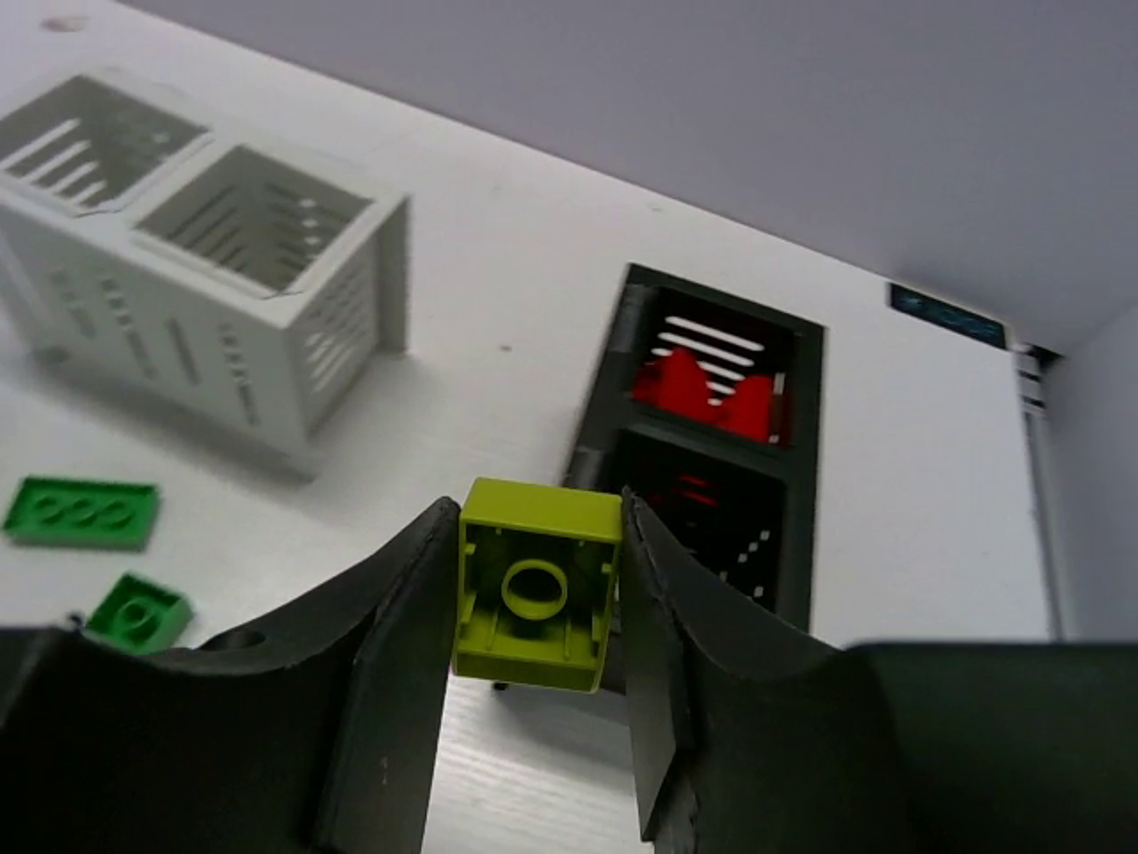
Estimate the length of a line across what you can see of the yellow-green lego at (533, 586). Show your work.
Actual size ≈ 4.1 cm
Opposite edges: (522, 682), (546, 486)
Size in pixels = √((546 - 522)² + (682 - 486)²) = 197 px
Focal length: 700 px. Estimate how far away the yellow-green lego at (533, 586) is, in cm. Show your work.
Distance from the camera = focal length × actual size / size in pixels = 700 × 4.1 / 197 = 14.6 cm
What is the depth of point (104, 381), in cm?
40.2
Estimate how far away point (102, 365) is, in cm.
38.1
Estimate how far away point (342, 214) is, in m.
0.353
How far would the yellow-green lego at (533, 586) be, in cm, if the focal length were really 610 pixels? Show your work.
Distance from the camera = focal length × actual size / size in pixels = 610 × 4.1 / 197 = 12.7 cm
